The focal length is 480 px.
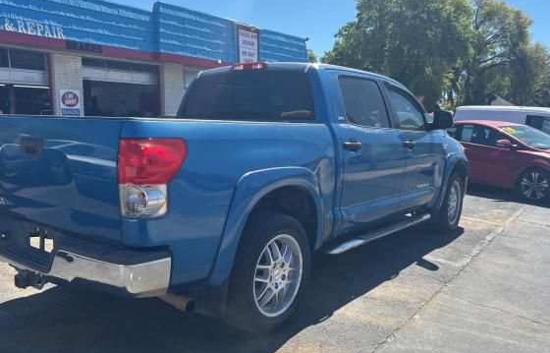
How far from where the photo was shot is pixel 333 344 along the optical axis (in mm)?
3384

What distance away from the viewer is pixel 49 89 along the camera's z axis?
1266 cm

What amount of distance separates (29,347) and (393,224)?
11.5 feet

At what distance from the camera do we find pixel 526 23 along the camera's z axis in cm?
3990

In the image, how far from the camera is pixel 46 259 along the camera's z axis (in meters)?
2.95

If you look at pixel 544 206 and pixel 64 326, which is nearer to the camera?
pixel 64 326

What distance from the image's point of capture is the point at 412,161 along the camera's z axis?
5235 millimetres

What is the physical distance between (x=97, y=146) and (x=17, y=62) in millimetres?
11078

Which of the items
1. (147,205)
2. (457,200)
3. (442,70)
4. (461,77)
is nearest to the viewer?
(147,205)

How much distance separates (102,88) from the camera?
14.3 metres

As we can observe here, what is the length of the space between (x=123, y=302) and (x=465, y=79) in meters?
43.0

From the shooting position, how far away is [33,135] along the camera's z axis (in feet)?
9.88

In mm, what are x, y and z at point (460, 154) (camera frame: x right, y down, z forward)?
(2479, -290, 6520)

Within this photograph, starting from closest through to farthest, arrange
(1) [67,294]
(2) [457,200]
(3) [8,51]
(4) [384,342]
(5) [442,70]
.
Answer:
1. (4) [384,342]
2. (1) [67,294]
3. (2) [457,200]
4. (3) [8,51]
5. (5) [442,70]

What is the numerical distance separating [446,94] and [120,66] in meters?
34.4

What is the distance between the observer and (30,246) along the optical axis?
3.15 meters

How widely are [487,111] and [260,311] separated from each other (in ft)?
37.2

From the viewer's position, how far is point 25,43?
11.3 meters

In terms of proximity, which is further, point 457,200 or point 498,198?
point 498,198

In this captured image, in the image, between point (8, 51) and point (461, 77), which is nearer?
point (8, 51)

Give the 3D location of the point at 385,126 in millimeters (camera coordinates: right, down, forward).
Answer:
(1114, -506, 4894)

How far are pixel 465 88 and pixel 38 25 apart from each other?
3795 cm

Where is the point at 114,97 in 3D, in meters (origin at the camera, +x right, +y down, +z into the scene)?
(-5.01, -2.45, 14.99)
